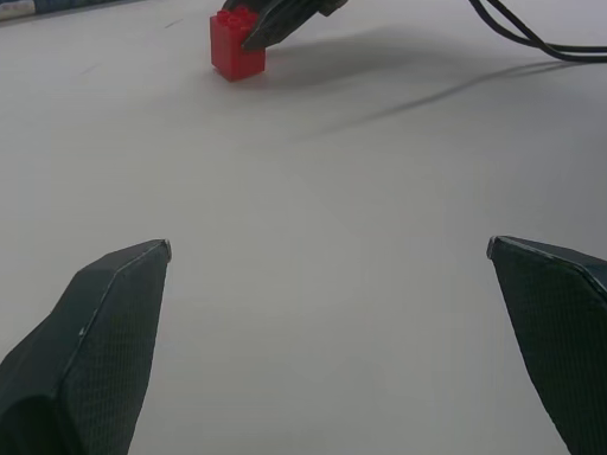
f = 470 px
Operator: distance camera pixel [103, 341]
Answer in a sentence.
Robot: Along the camera's viewing axis, pixel [103, 341] is 6.6 centimetres out.
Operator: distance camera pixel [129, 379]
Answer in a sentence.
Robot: Along the camera's viewing axis, pixel [129, 379] is 7.4 centimetres out.
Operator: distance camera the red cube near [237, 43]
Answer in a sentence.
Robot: Along the camera's viewing axis, the red cube near [237, 43] is 32.3 centimetres out.
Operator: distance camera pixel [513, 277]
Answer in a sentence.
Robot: Along the camera's viewing axis, pixel [513, 277] is 9.5 centimetres out.
